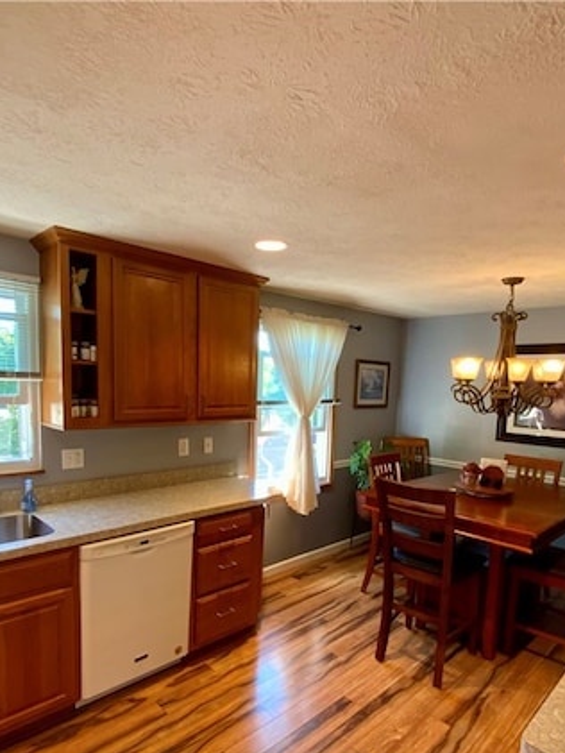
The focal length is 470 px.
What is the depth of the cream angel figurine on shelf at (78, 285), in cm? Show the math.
Endpoints: (80, 267), (75, 309)
Actual size ~ 20.9 cm
Size in pixels = sqrt((80 - 75)**2 + (309 - 267)**2) = 42 px
Depth = focal length * actual size / size in pixels = 470 * 20.9 / 42 = 233.9 cm
